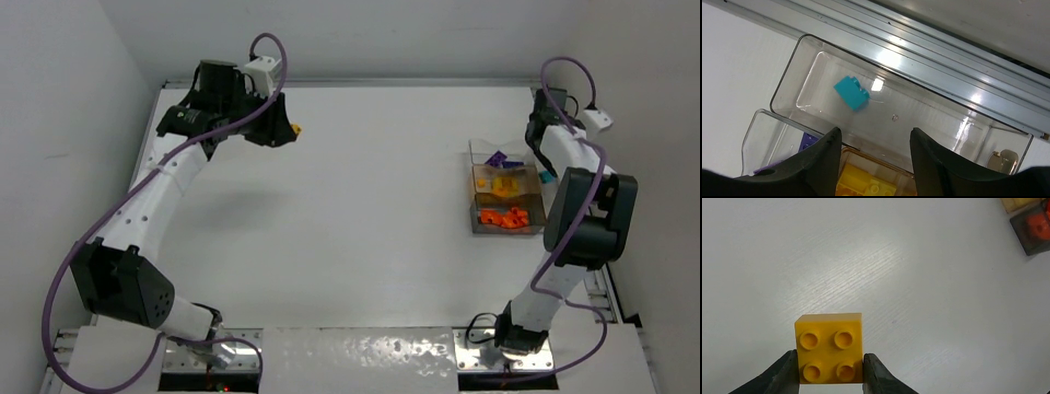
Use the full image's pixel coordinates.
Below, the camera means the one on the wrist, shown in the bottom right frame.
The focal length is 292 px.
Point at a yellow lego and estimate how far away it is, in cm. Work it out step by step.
Pixel: (829, 345)
Endpoints: (796, 349), (862, 347)
Size in the image = sqrt((862 - 796)^2 + (349 - 347)^2) = 66 px
Actual size ≈ 3.1 cm
Depth = focal length * actual size / size in the image = 292 * 3.1 / 66 = 13.7 cm
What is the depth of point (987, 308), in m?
0.478
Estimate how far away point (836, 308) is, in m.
0.412
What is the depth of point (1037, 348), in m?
0.501
